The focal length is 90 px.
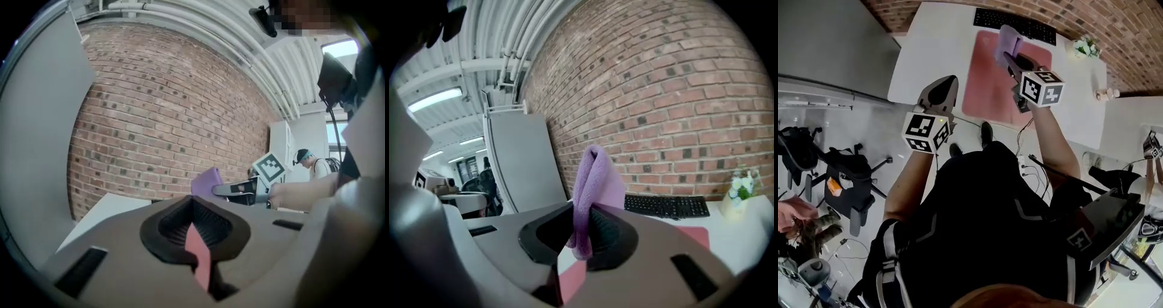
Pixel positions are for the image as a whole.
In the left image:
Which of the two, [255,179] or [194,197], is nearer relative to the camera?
[194,197]

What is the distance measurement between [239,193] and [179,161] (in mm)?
508

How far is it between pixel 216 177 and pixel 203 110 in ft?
2.106

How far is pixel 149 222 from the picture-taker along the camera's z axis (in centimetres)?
5.2

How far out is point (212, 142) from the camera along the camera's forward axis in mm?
772

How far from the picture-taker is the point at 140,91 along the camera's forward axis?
1.715 ft

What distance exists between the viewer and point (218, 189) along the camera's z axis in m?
0.231

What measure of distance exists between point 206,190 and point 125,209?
18.29 inches

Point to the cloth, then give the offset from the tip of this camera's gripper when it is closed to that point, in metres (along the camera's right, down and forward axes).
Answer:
[208,181], offset (0.046, 0.034, 0.155)

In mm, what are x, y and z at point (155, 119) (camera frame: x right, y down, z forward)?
(-244, -227, 579)

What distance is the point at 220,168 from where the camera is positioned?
32.18 inches

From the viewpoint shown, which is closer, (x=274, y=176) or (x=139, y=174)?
(x=274, y=176)

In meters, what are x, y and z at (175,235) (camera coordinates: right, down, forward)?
(-0.016, 0.081, 0.070)

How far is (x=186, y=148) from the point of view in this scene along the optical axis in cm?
68.0

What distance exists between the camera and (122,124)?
0.492m

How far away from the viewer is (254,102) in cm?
107.7

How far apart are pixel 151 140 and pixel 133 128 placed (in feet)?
0.470

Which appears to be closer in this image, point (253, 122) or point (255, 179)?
point (255, 179)
